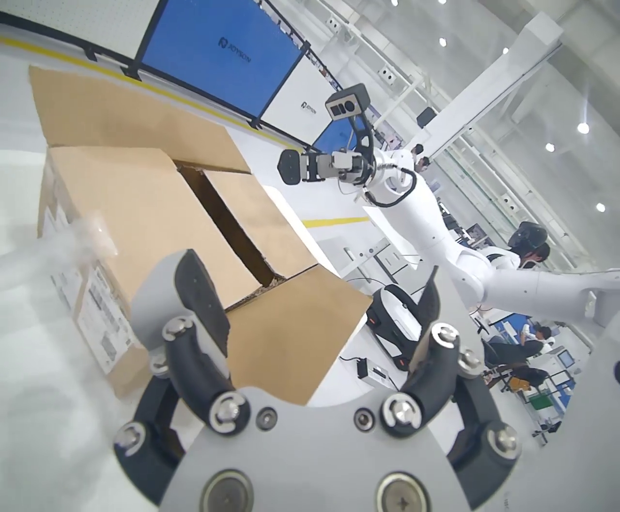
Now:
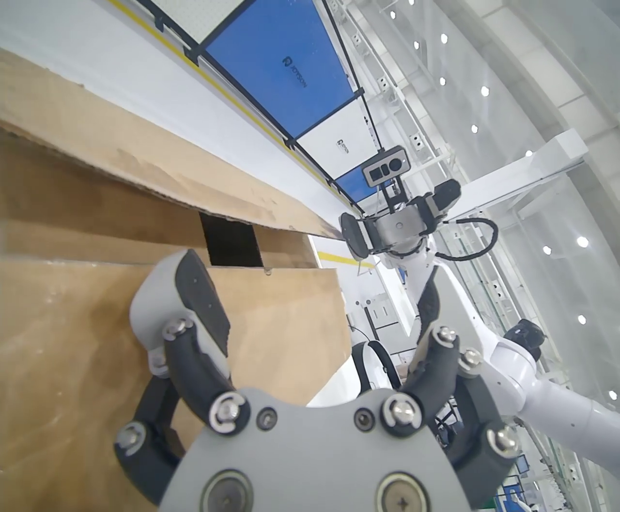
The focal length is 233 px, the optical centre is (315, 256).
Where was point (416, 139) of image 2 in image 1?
[386, 73]
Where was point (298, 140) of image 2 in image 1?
[262, 118]
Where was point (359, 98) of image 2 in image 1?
[307, 52]
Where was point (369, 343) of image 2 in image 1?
[385, 287]
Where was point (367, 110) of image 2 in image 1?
[320, 62]
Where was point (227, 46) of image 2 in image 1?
[160, 49]
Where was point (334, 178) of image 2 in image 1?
[311, 144]
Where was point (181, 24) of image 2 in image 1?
[110, 46]
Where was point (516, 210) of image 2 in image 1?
[509, 115]
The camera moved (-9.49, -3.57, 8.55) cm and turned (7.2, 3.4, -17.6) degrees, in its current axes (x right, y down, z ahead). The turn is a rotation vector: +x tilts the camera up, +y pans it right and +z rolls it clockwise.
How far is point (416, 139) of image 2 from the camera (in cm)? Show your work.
Match in image 1: (386, 73)
Lens distortion: too large to triangulate
Estimated depth ≈ 534.2 cm
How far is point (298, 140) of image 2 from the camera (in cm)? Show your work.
Match in image 1: (262, 118)
Lens distortion: small
Without the rotation = (262, 118) rotated by (-7.2, -3.4, 17.6) degrees = (289, 143)
Shift in x = 289 - 298 = -9 px, too small to triangulate
Estimated depth ≈ 302.2 cm
